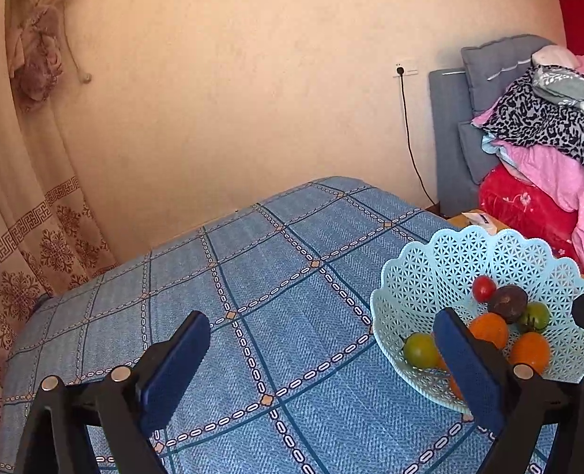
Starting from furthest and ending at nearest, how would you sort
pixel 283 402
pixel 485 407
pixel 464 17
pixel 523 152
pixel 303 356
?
1. pixel 464 17
2. pixel 523 152
3. pixel 303 356
4. pixel 283 402
5. pixel 485 407

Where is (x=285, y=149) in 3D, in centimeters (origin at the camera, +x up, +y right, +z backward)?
(36.9, -3.3, -119.2)

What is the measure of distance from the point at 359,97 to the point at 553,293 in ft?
3.99

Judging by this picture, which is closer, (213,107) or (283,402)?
(283,402)

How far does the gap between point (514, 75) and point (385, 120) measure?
86.3 centimetres

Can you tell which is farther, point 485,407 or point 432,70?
point 432,70

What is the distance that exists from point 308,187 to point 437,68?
126.6cm

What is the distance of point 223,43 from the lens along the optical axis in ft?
3.01

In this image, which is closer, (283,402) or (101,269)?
(283,402)

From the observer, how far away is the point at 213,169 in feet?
3.70

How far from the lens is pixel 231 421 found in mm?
227

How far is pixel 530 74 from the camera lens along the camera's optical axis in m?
0.94

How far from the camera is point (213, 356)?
297 millimetres

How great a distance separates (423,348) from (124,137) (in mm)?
1165

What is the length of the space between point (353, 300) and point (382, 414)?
0.14 m

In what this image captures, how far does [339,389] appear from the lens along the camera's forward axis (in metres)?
0.23

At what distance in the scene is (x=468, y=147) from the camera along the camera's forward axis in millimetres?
1210

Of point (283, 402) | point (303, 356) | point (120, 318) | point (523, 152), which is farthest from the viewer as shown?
point (523, 152)

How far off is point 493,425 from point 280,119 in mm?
1209

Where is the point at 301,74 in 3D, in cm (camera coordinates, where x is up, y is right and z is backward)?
(67.4, 2.5, -107.1)

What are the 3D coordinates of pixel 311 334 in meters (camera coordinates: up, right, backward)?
(-0.102, 0.018, -0.290)

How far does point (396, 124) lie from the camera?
1306 millimetres

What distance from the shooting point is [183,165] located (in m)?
1.08
